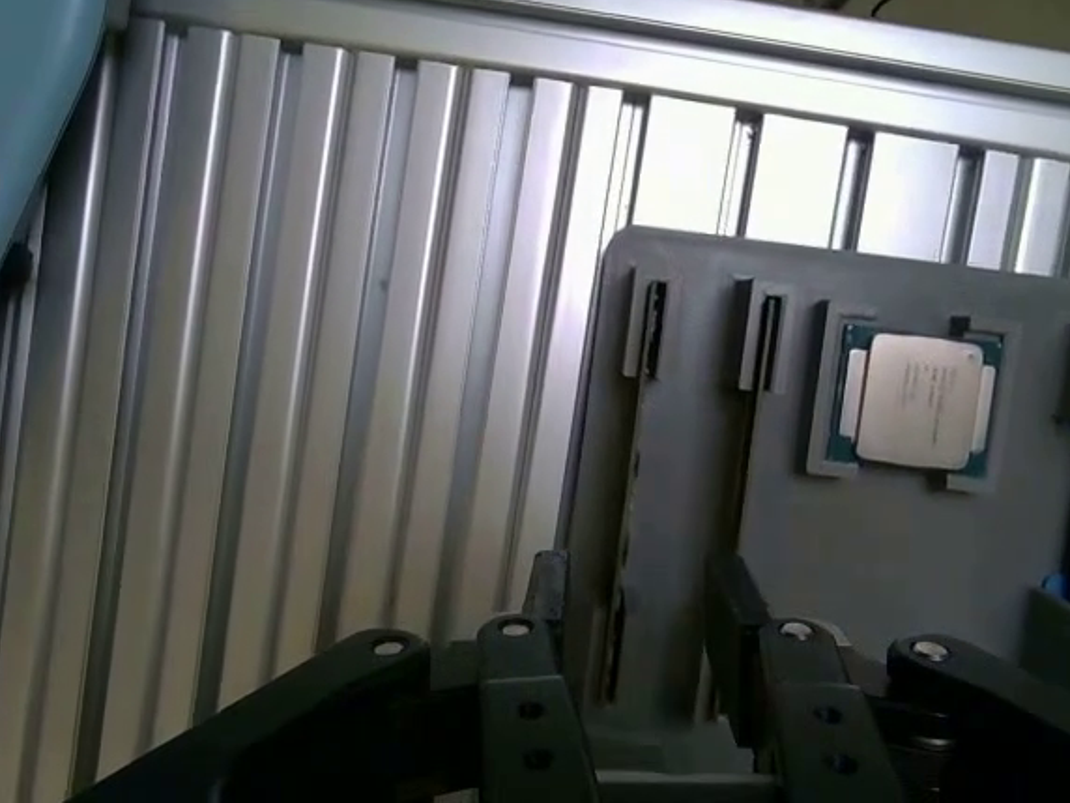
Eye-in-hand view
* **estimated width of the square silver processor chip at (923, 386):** 3.8 centimeters
